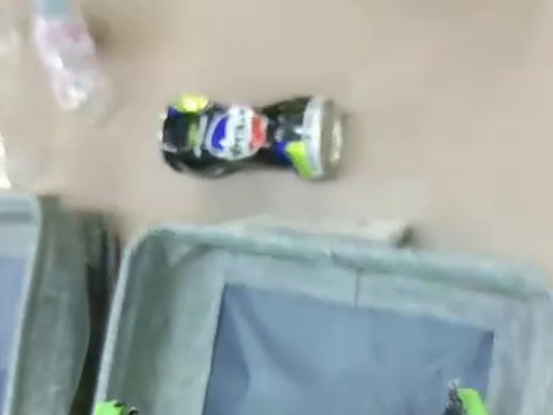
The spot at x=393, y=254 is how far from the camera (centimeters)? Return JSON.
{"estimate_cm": 31.1}
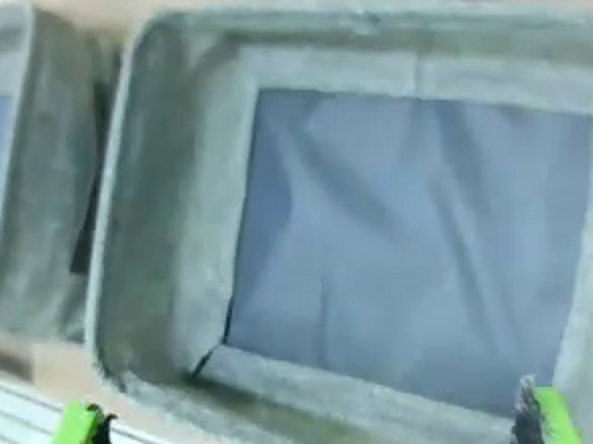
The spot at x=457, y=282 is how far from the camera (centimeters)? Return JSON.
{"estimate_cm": 38.6}
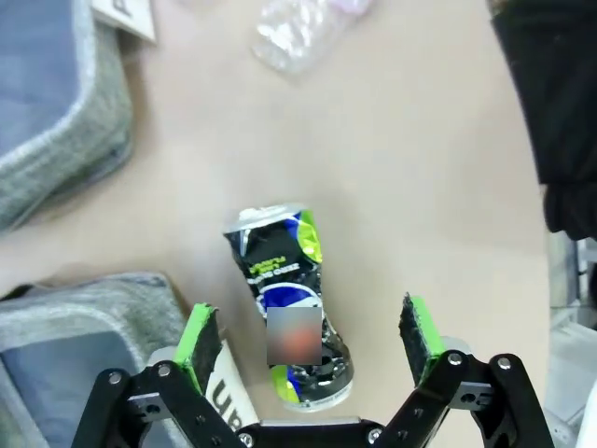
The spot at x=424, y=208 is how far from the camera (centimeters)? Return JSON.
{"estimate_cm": 24.9}
